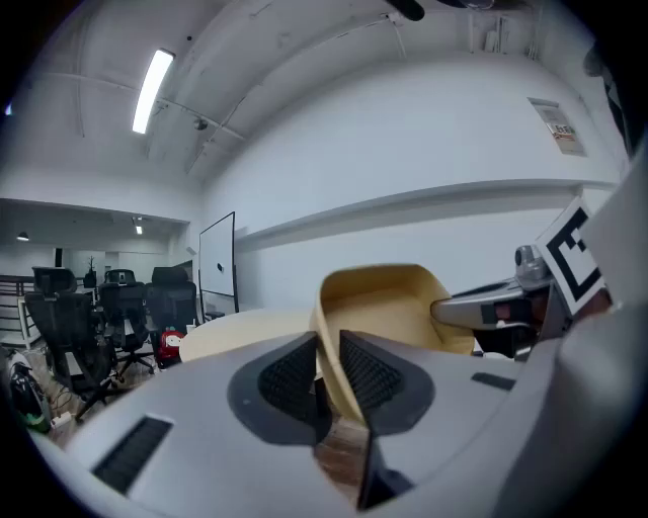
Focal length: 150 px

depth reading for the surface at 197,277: 2.43 m.
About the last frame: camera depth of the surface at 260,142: 1.61 m.
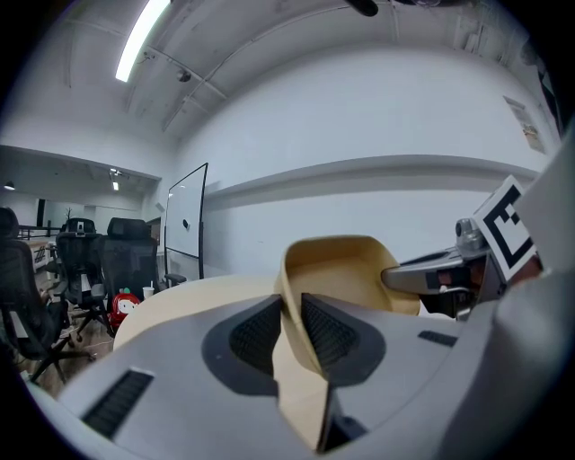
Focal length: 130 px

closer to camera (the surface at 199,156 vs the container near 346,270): The container near 346,270.
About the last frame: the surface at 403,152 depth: 0.55 m.
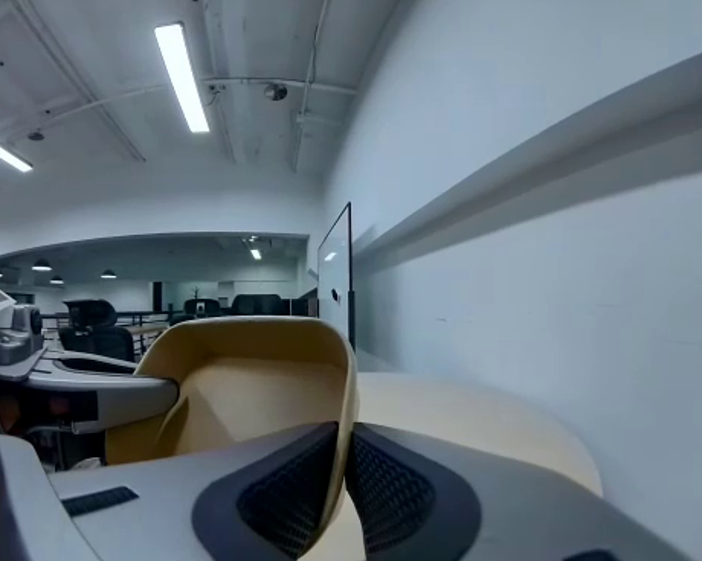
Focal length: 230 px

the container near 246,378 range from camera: 0.15 m.
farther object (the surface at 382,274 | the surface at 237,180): The surface at 237,180.
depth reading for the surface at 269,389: 0.14 m.
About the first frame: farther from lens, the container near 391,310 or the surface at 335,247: The surface at 335,247.
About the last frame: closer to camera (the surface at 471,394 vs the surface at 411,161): The surface at 471,394.
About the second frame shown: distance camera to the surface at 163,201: 2.03 m.
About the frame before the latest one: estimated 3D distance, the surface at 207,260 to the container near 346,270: 1.79 m.
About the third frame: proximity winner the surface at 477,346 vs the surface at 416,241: The surface at 477,346.
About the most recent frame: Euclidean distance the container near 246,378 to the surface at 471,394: 0.78 m.
